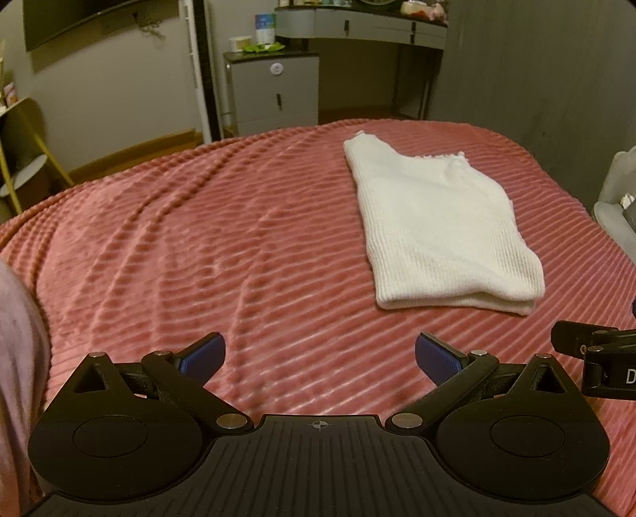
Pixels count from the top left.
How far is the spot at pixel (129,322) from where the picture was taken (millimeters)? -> Roughly 219 mm.
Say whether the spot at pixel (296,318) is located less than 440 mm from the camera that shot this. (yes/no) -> Yes.
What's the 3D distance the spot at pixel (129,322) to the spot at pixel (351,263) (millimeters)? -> Roughly 221 mm.
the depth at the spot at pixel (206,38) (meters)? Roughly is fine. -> Roughly 0.99 m.
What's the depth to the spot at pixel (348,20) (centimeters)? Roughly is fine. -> Roughly 100 cm.
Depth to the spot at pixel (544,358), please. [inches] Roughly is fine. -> Roughly 3 in.
